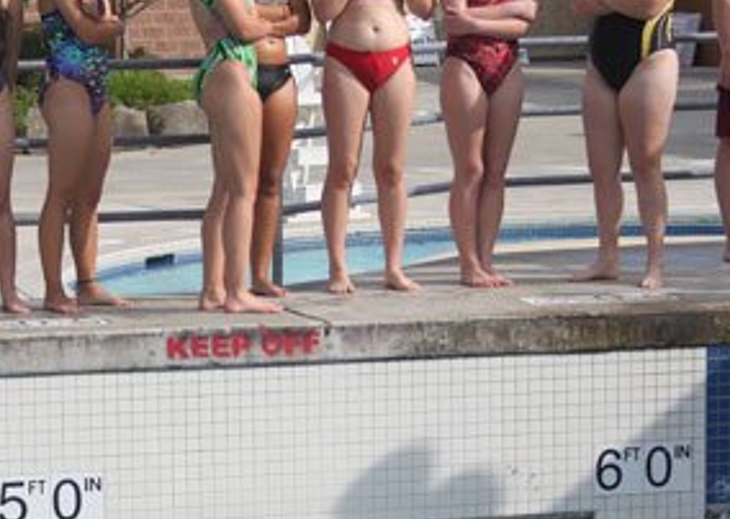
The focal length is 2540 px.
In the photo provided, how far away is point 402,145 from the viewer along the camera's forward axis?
10.5 metres

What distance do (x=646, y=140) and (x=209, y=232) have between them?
1874mm

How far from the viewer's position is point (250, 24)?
33.0ft

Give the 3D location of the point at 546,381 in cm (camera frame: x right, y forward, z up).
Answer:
(71, 998, -48)

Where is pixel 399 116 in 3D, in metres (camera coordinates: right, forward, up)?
(0.14, 10.44, 0.58)

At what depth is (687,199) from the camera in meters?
18.4

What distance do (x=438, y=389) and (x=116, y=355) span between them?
4.15 ft

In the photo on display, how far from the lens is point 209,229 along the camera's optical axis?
10.4m

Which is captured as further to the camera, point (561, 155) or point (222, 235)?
point (561, 155)

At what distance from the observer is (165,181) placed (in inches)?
809

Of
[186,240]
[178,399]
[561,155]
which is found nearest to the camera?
[178,399]

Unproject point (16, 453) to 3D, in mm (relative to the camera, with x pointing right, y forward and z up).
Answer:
(-1312, 9555, -731)

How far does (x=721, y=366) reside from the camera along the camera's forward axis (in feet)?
33.2

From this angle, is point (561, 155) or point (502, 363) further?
point (561, 155)

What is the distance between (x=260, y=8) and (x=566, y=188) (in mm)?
9616

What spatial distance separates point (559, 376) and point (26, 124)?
14629 mm

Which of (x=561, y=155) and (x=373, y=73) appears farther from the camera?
(x=561, y=155)

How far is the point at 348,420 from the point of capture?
32.3 feet

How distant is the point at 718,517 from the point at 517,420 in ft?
3.04

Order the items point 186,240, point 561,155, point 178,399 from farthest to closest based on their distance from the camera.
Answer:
point 561,155, point 186,240, point 178,399

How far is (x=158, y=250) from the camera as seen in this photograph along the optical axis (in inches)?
611

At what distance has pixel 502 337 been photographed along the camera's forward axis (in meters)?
9.90

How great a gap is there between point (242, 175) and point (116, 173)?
1124 cm
